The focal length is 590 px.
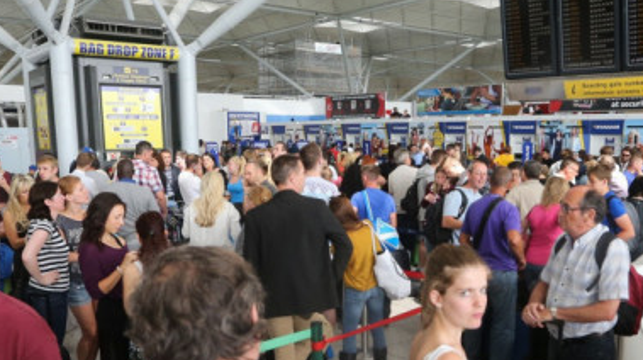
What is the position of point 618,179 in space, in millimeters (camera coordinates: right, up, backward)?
(3296, 10, -6277)

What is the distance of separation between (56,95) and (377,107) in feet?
44.5

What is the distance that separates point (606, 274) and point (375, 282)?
79.6 inches

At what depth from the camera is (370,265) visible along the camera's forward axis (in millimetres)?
4432

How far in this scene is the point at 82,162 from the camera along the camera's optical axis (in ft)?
21.6

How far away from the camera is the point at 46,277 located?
3.99m

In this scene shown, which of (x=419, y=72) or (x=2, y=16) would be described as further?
(x=419, y=72)

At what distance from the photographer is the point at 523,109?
787 inches

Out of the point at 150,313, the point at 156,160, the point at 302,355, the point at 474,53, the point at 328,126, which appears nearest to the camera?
the point at 150,313

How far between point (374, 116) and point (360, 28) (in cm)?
869

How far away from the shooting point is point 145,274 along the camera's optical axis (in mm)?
1215

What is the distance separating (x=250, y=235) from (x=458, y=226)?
7.23ft

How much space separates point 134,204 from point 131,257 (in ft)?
7.23

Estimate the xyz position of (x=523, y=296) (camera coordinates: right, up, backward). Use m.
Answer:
(1.79, -1.03, -5.03)

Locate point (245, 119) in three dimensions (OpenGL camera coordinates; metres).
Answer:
(-2.93, 2.35, -23.46)

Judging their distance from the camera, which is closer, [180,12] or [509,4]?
[509,4]

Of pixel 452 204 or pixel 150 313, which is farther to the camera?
pixel 452 204

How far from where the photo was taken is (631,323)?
2831mm

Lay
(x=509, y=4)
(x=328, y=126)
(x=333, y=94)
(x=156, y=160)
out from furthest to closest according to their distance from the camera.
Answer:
(x=333, y=94), (x=328, y=126), (x=156, y=160), (x=509, y=4)

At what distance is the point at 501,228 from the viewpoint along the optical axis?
4360 millimetres

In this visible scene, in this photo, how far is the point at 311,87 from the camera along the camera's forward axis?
1161 inches

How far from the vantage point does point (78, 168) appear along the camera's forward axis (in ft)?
22.0

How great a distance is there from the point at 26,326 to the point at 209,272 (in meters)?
1.00
